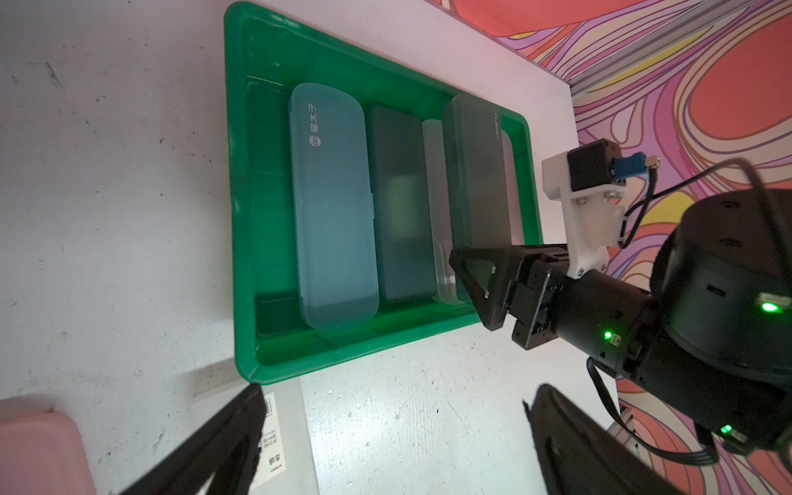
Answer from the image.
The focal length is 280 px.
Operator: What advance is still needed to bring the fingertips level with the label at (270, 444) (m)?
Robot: about 0.056 m
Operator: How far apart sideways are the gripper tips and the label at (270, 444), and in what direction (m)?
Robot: left by 0.093 m
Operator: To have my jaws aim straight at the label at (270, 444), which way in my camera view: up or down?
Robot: down
